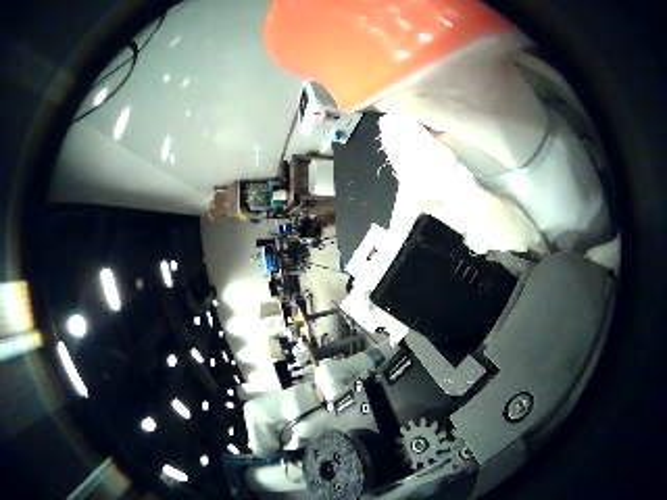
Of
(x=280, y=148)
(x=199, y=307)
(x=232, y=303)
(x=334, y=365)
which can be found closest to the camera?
(x=334, y=365)

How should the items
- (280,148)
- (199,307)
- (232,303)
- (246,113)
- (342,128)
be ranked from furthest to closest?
(232,303), (199,307), (280,148), (246,113), (342,128)

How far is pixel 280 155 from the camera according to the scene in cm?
138.0

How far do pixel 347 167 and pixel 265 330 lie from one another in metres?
7.133

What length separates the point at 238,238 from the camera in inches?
225.72

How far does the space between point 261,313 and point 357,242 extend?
19.733 ft

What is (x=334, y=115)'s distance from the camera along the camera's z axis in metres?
0.430

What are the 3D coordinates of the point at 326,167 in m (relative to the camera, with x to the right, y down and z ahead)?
(-0.039, -0.617, 1.137)

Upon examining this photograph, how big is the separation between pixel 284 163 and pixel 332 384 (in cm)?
169.3

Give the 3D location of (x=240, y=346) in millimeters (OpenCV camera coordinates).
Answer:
(-3992, 4391, 5623)

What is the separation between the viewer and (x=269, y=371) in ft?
19.161

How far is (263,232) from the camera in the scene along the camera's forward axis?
5957mm

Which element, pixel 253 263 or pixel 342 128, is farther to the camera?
pixel 253 263

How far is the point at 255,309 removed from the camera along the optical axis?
231.04 inches

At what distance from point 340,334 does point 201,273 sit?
568.1cm

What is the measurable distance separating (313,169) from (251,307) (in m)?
6.422

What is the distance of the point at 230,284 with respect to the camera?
566.0 cm

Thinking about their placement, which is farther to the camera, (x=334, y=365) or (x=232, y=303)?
(x=232, y=303)

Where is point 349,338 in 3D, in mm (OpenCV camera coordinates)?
(250, 1272, 2011)

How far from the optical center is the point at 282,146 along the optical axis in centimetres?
121.5

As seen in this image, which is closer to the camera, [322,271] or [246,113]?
[246,113]

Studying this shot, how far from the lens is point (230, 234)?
222.40 inches

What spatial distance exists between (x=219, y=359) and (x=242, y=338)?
55.36 inches
